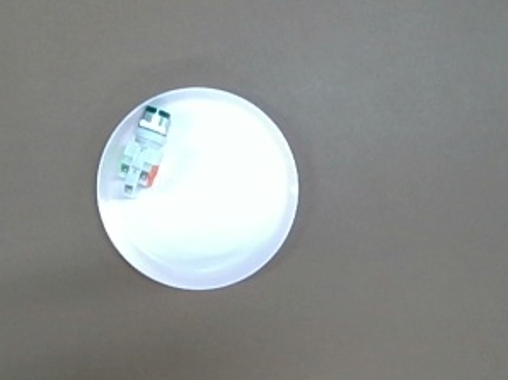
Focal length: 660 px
Q: Does the pink plate measure less than 40 centimetres from side to side? Answer yes or no.
A: Yes
Q: Looking at this photo, what's the depth of the pink plate? Answer in a sentence.
A: It's roughly 61.8 centimetres from the lens.
